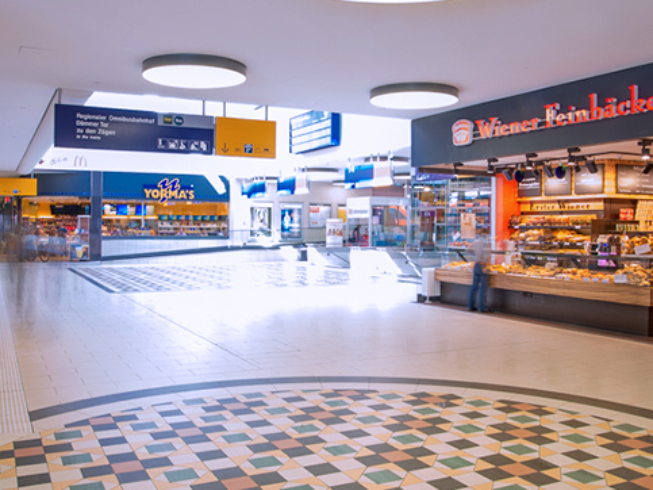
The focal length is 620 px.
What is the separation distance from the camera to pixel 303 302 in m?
11.3

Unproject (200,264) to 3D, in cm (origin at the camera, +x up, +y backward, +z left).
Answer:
(-71, -2234, 456)

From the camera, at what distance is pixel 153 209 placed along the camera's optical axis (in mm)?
28497

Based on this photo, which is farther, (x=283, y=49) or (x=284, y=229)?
(x=284, y=229)

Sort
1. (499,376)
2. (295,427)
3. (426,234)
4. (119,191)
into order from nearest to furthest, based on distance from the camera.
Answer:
(295,427)
(499,376)
(426,234)
(119,191)

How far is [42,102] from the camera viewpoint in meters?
10.2

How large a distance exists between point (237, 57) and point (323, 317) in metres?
4.14

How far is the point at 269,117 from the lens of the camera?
59.6 ft

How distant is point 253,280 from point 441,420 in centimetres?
1145

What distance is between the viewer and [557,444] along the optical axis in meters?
4.07

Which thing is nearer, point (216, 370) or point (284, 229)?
point (216, 370)

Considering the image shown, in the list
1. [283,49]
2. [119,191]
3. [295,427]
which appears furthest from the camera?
[119,191]

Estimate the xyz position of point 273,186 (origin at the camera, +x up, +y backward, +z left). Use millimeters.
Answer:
(2794, -29139, 2501)

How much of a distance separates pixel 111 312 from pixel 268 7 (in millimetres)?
6181

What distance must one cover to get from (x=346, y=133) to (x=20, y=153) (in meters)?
9.39

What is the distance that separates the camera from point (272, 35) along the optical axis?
6398 mm

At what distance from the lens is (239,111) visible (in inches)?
740

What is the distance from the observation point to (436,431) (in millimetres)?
4308

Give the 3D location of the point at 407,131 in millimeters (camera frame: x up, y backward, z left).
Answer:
(2912, -15831, -2089)

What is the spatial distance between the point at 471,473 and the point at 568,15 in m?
4.29

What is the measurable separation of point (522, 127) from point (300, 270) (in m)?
11.3

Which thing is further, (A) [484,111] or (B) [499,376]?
(A) [484,111]

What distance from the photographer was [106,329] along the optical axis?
27.1 feet
